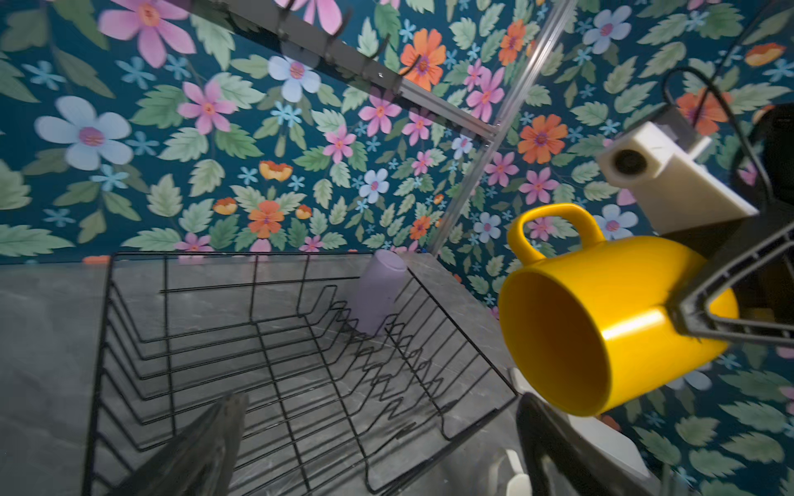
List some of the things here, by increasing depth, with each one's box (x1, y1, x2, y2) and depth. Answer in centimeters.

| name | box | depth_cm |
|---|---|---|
| black wire dish rack | [83, 252, 517, 496] | 39.7 |
| purple cup | [348, 250, 407, 336] | 46.9 |

